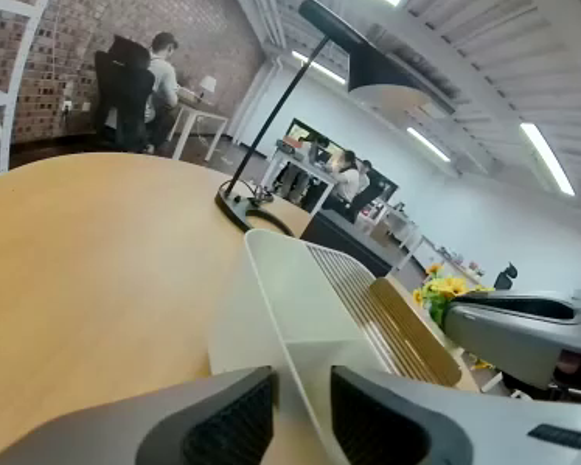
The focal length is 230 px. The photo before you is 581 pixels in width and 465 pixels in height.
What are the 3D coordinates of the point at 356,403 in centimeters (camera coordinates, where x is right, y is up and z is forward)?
(2.6, -6.9, 7.9)

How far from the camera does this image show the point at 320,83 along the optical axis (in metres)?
4.894

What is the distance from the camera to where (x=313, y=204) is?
321.0cm

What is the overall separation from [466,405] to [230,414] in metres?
0.080

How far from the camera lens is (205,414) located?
5.9 cm

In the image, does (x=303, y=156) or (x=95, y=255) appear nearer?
(x=95, y=255)

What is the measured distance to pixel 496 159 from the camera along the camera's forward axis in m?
3.685

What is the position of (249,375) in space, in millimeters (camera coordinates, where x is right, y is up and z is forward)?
(-20, -65, 96)

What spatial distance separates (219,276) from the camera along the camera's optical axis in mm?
327

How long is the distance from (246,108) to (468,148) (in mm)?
4881

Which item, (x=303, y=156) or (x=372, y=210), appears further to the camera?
(x=372, y=210)

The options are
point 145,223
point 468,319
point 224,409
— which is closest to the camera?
point 224,409

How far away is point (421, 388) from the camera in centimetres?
7.1

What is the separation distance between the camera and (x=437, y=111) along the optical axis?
3340 millimetres

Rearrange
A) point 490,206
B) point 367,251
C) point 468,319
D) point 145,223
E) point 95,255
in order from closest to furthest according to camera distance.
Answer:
point 468,319 → point 95,255 → point 145,223 → point 367,251 → point 490,206

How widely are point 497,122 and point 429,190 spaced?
2.841m

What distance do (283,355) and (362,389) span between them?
44 mm

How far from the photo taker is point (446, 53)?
2142mm

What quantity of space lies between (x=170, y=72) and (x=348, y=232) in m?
2.057

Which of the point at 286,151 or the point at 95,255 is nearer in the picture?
the point at 95,255

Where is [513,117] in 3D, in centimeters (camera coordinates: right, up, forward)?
(299.8, 163.1, 223.6)

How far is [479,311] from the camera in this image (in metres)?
0.115

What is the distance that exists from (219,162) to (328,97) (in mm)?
3124
